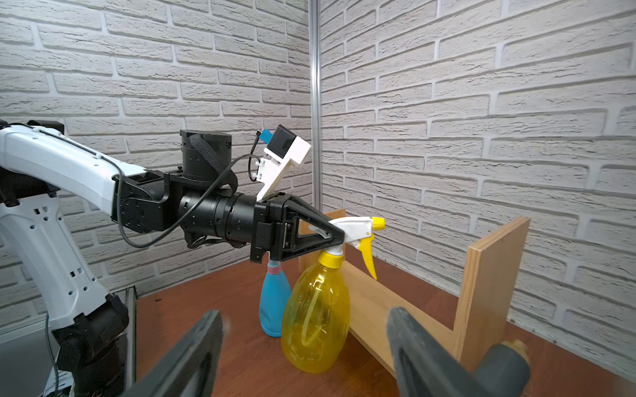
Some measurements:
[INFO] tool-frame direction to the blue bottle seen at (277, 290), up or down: down
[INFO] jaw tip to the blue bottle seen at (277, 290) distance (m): 0.424
